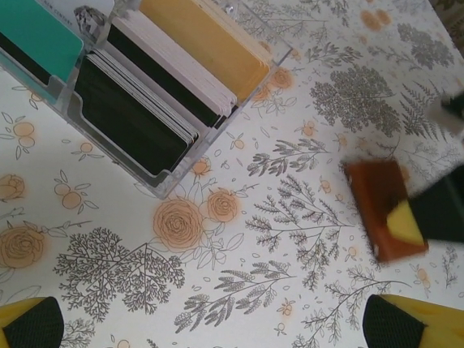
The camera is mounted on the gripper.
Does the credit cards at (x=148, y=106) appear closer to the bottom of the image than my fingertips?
No.
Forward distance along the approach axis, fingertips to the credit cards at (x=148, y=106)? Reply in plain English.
Roughly 137 mm.
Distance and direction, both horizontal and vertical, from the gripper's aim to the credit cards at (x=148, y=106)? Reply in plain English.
40 mm to the left and 35 mm up.
